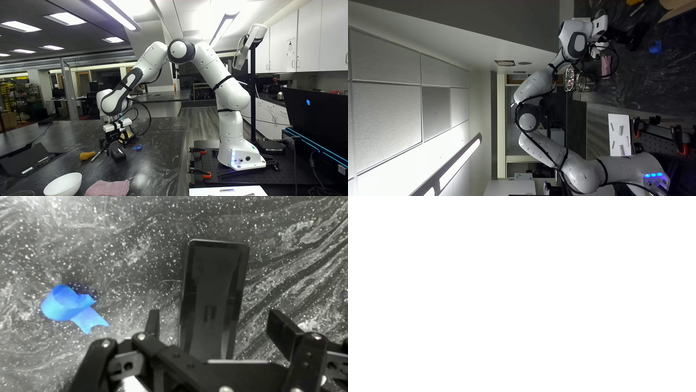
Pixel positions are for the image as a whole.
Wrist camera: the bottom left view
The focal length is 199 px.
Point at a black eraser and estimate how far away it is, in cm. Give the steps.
Position in the image: (214, 288)
Edge pixels: (182, 296), (240, 304)
Apparent span = √((240 − 182)² + (304 − 296)²) = 59 px
Actual span ≈ 5.5 cm
Distance = focal length × actual span / apparent span = 199 × 5.5 / 59 = 18.6 cm
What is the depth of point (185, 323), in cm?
19.2
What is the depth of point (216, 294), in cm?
18.5
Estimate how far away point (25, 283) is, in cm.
18.6
